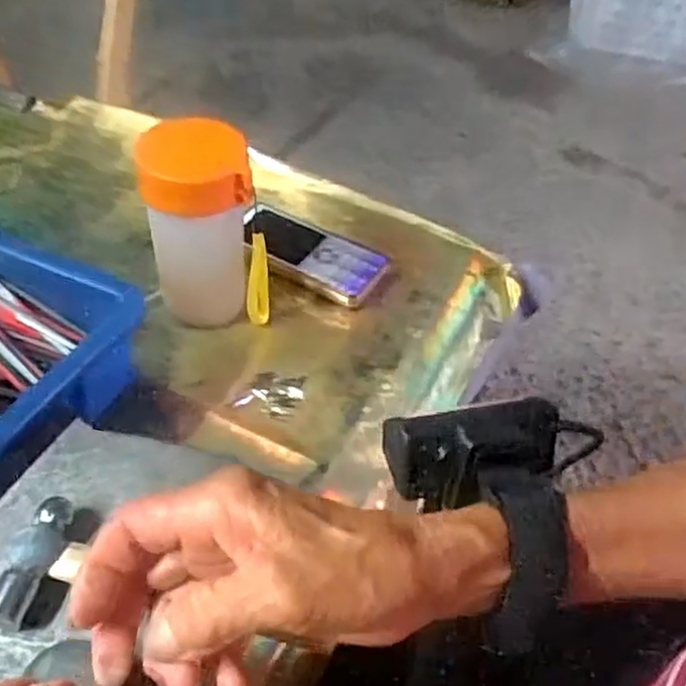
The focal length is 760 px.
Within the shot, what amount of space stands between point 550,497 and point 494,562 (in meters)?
0.038

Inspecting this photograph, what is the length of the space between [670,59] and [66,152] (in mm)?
1732

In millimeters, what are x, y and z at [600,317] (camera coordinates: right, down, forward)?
(442, -43, 1337)

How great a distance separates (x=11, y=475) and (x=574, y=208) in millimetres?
1360

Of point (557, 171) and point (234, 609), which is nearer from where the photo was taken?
point (234, 609)

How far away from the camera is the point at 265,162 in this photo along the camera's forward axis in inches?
25.31

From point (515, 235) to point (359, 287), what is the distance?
99.8 centimetres

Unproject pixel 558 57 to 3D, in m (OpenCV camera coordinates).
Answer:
(0.532, -0.707, 1.935)

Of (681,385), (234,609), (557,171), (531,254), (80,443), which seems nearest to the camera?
(234,609)

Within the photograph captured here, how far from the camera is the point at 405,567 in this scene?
244 millimetres

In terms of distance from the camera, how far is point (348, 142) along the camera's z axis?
1.708m

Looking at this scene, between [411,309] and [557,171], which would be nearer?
[411,309]

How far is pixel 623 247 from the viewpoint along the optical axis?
146.1cm

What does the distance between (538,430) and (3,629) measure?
244mm

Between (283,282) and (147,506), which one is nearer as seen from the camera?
(147,506)

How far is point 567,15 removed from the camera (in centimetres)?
192.9

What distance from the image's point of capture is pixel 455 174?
1.797 meters

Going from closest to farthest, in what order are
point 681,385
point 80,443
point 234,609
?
point 234,609 < point 80,443 < point 681,385

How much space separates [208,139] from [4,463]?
22.3 cm

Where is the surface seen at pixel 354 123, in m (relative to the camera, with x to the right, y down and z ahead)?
(0.024, -0.498, 1.735)

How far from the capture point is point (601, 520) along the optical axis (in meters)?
0.286

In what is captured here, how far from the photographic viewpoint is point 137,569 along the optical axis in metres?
0.269

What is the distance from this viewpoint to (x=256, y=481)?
0.264 m
